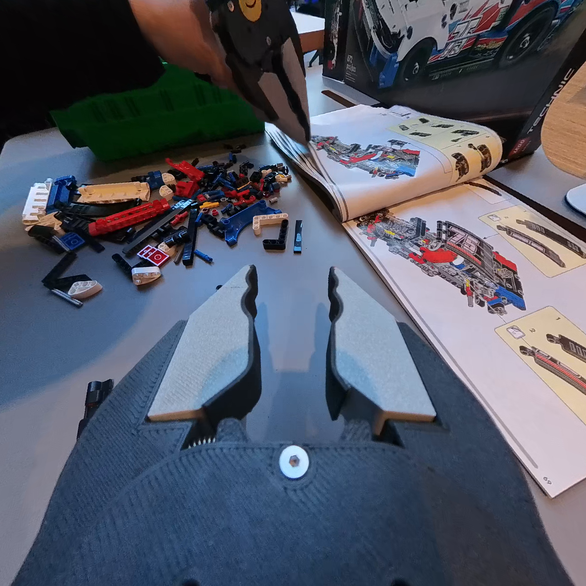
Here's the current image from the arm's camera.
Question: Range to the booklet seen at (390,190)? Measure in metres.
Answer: roughly 0.260 meters

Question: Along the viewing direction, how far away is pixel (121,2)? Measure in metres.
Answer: roughly 0.225 meters

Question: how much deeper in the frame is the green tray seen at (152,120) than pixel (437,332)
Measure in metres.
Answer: roughly 0.163 meters

